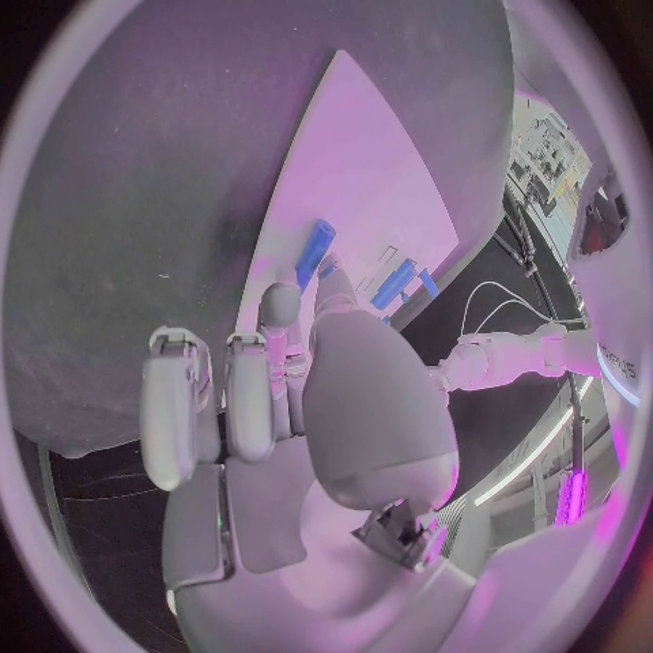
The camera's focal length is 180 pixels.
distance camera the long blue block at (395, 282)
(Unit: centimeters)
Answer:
Around 19.8 centimeters
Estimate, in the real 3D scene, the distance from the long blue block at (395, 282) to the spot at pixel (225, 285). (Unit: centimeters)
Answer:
Around 17.3 centimeters
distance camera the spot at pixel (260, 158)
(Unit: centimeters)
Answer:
Around 7.1 centimeters
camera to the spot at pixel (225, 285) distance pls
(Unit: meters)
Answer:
Around 0.118 meters
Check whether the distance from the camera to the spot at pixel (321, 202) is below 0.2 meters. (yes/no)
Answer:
Yes
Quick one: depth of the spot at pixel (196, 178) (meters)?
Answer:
Around 0.061 meters
